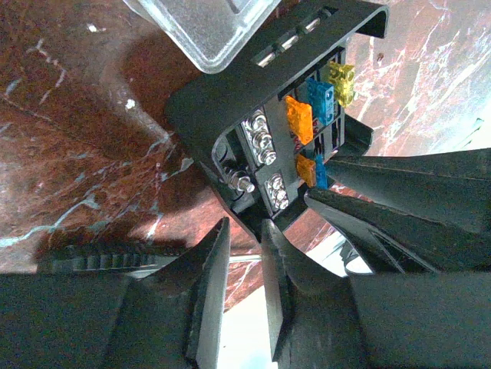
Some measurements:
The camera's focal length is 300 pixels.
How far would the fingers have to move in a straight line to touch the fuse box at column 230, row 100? Approximately 7.0 centimetres
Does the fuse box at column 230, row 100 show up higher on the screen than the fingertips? Yes
